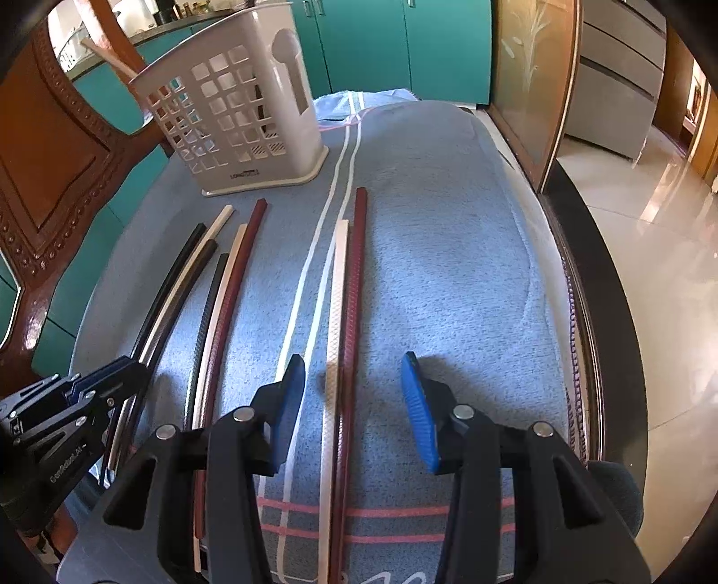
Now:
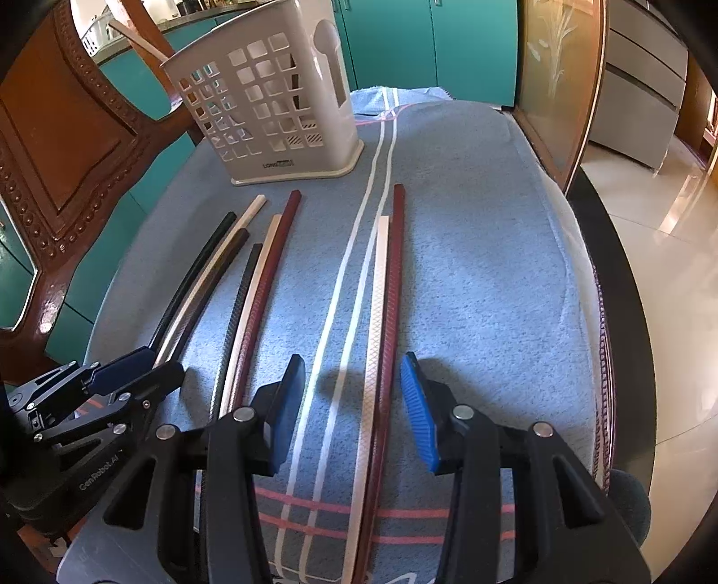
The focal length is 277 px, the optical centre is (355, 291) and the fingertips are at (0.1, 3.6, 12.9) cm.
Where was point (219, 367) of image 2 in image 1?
[191, 374]
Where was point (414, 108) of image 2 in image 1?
[378, 111]
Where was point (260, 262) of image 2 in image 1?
[227, 271]
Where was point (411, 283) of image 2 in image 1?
[371, 285]
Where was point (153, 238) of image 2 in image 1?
[129, 252]
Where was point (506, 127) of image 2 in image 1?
[470, 125]
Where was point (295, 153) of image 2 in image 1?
[259, 162]
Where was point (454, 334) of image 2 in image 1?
[414, 334]
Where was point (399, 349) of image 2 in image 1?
[360, 350]
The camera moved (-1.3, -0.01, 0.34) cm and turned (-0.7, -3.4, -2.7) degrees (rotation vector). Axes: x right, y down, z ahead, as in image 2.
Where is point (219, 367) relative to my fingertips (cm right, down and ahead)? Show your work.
Same point in image 1: (191, 374)
Lens distortion: too large to triangulate
Depth ~ 14.2 cm
Right of the camera ~ -7.8 cm
Down from the camera ~ 4.4 cm
Offset = (right, down, depth) - fingertips = (-7.8, 4.4, 14.2) - (0.1, 3.6, 12.9) = (-7.9, 0.8, 1.3) cm
If I closed now, would that point be between the fingertips? no
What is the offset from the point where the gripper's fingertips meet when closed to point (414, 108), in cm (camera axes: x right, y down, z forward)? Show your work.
Same point in image 1: (378, 111)
Lens distortion: too large to triangulate
Depth ~ 22.7 cm
Right of the camera ~ 5.9 cm
Down from the camera ~ -18.2 cm
Offset = (right, down, depth) - fingertips = (5.9, -18.2, 22.7) - (0.1, 3.6, 12.9) = (5.8, -21.8, 9.8) cm
If I closed now, would that point be between the fingertips? no
